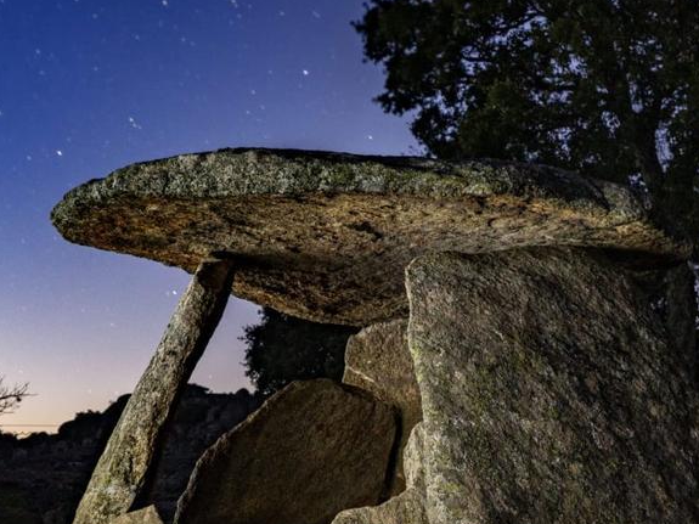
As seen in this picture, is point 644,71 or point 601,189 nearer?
point 601,189

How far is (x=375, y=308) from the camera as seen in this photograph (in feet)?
34.3

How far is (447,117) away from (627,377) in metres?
14.5

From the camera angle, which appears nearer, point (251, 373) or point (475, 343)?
point (475, 343)

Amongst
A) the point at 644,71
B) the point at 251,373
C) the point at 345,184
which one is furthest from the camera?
the point at 251,373

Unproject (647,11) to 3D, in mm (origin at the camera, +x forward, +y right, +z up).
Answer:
(18351, 5407, 4537)

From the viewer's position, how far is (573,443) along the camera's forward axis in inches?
270

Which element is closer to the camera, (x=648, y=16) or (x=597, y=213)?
(x=597, y=213)

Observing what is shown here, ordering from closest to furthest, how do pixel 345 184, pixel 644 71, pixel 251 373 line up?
pixel 345 184 → pixel 644 71 → pixel 251 373

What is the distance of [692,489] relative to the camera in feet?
23.3

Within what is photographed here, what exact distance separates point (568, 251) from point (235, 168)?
9.57 feet

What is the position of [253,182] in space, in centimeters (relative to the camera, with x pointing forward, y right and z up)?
(707, -68, 55)

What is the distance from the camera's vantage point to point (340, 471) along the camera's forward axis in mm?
10460

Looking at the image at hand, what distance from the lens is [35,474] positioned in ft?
130

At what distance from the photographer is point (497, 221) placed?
743 cm

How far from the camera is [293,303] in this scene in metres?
10.3

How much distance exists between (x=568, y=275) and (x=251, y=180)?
2764 millimetres

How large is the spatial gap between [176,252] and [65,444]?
40927mm

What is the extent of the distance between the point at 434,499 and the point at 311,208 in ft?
7.74

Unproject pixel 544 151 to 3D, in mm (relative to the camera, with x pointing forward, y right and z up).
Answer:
(19927, 3856, 2185)

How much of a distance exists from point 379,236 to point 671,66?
36.3ft

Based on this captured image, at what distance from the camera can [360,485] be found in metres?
10.5

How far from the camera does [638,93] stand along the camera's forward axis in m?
18.3
